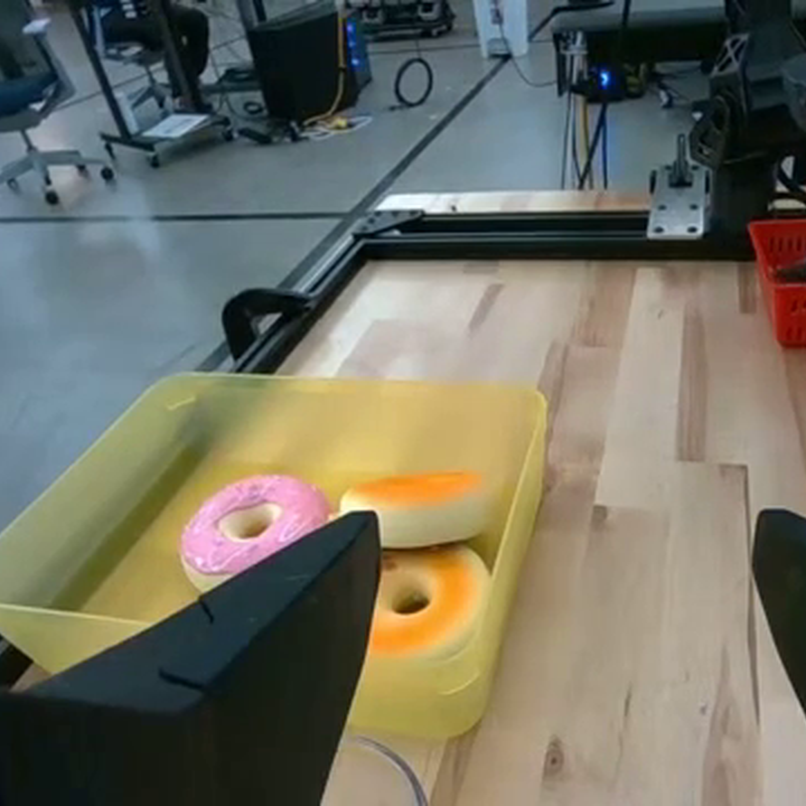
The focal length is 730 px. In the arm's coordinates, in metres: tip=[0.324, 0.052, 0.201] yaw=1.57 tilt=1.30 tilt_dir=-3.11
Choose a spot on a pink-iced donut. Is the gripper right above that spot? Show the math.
Pink-iced donut: pixel (267, 511)
Where the gripper would land: below the image
Error right in the image: about -0.168 m
Error up in the image: about 0.223 m
Image right, in the arm's axes = (cos(yaw), sin(yaw)) = (cos(1.57), sin(1.57)) = (0.001, 1.000)
Image up, in the arm's axes = (-sin(yaw), cos(yaw)) = (-1.000, 0.001)
Move = error right * image right + error up * image up = -0.168 * (0.001, 1.000) + 0.223 * (-1.000, 0.001) = (-0.223, -0.168) m
Goal = tip + move = (0.324, 0.052) + (-0.223, -0.168) = (0.101, -0.116) m
Length of the move = sqrt((-0.223)^2 + (-0.168)^2) = 0.279 m
Lined up (within 0.02 m)? 0.279 >= 0.02, so no
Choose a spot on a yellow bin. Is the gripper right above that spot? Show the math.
Yellow bin: pixel (75, 580)
Where the gripper would land: below the image
Error right in the image: about -0.270 m
Error up in the image: about 0.187 m
Image right, in the arm's axes = (cos(yaw), sin(yaw)) = (cos(1.57), sin(1.57)) = (0.001, 1.000)
Image up, in the arm's axes = (-sin(yaw), cos(yaw)) = (-1.000, 0.001)
Move = error right * image right + error up * image up = -0.270 * (0.001, 1.000) + 0.187 * (-1.000, 0.001) = (-0.187, -0.270) m
Goal = tip + move = (0.324, 0.052) + (-0.187, -0.270) = (0.137, -0.218) m
Length of the move = sqrt((-0.187)^2 + (-0.270)^2) = 0.328 m
Lined up (within 0.02 m)? 0.328 >= 0.02, so no
